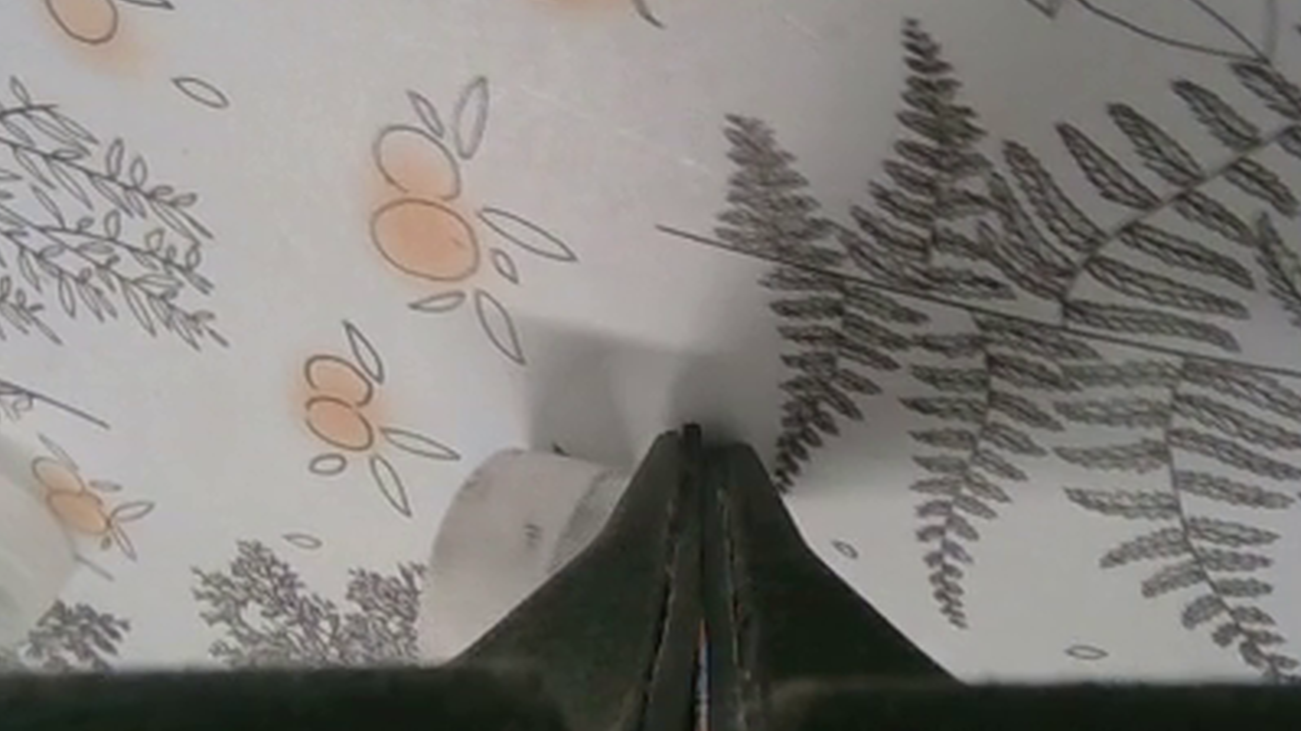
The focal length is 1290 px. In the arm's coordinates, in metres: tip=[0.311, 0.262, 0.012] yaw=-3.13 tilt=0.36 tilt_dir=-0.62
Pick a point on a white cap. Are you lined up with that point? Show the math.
White cap: pixel (529, 507)
Where the gripper would land: (711, 457)
Gap right in the picture: about -0.017 m
Gap up in the picture: about 0.000 m
Picture right, in the arm's axes = (cos(yaw), sin(yaw)) = (cos(-3.13), sin(-3.13)) = (-1.000, -0.012)
Picture up, in the arm's axes = (-sin(yaw), cos(yaw)) = (0.012, -1.000)
Move = gap right * picture right + gap up * picture up = -0.017 * (-1.000, -0.012) + 0.000 * (0.012, -1.000) = (0.017, 0.000) m
New position = tip + move = (0.311, 0.262) + (0.017, 0.000) = (0.328, 0.262) m
Length of the move = sqrt(0.017^2 + 0.000^2) = 0.017 m
Lined up (within 0.02 m)? 0.017 < 0.02, so yes
